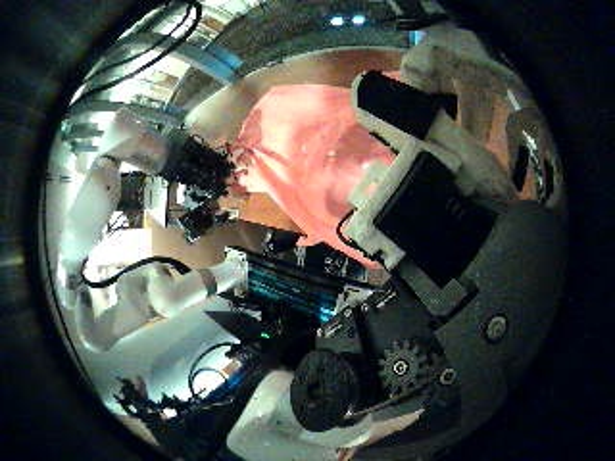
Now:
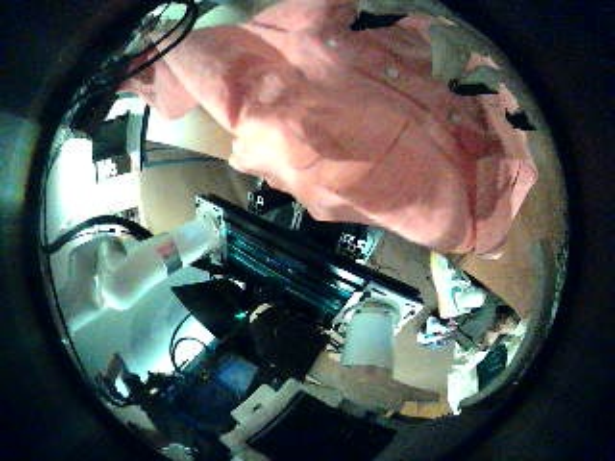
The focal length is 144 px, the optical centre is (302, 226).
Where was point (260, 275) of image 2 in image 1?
[273, 299]
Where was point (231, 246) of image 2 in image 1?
[251, 281]
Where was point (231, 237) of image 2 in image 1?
[251, 273]
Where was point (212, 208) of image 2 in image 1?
[237, 254]
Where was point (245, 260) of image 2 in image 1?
[261, 289]
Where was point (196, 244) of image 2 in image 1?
[227, 278]
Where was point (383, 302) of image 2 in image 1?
[359, 296]
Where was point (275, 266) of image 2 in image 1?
[284, 288]
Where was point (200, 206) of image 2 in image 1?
[228, 253]
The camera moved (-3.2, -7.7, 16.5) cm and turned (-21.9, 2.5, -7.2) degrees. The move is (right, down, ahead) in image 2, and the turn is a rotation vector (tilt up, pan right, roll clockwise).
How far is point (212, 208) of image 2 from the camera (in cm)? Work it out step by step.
Match in image 1: (237, 254)
Lens distortion: too large to triangulate
Depth by eye ~ 32.8 cm
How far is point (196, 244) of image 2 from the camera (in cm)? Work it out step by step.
Match in image 1: (227, 278)
Lens distortion: too large to triangulate
Depth by eye ~ 29.2 cm
